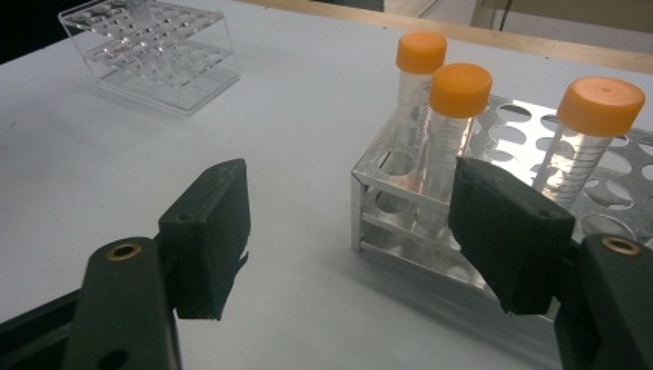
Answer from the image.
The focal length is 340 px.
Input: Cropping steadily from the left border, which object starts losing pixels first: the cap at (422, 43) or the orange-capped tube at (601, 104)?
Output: the cap
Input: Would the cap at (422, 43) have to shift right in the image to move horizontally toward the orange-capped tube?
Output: yes
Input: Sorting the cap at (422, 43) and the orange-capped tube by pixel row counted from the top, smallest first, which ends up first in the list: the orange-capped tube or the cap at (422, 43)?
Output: the cap
